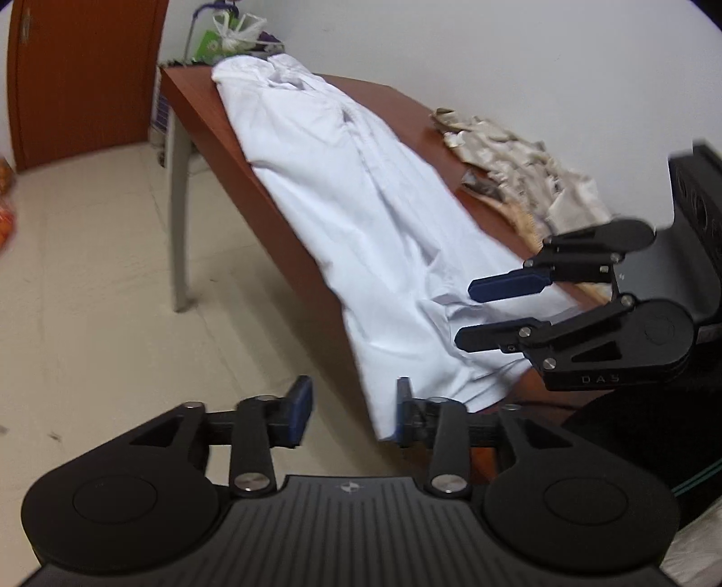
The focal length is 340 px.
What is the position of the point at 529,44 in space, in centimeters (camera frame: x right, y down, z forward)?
(42.9, -63.0, 55.7)

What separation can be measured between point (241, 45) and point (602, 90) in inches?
53.24

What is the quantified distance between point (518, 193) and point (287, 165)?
0.396m

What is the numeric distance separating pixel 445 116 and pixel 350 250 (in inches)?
23.37

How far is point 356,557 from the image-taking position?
0.042 m

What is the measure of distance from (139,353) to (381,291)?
0.984 m

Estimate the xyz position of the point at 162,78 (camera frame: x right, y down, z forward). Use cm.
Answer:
(-40.7, -47.3, 51.2)

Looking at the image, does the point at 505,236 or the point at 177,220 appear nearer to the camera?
the point at 505,236

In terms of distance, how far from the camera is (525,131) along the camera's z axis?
2.213 ft

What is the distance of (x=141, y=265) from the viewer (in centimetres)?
111.1

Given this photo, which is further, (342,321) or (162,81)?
(162,81)

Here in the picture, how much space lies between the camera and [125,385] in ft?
2.705

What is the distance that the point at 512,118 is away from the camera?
685mm

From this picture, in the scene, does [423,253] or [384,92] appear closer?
[423,253]

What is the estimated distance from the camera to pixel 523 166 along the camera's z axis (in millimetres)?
556

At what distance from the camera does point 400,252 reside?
0.865ft

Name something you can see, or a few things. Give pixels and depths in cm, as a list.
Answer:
- long white garment (370, 198): 28.3 cm
- brown table (198, 104): 41.7 cm
- crumpled beige garment (510, 153): 58.0 cm

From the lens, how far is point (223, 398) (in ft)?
3.008
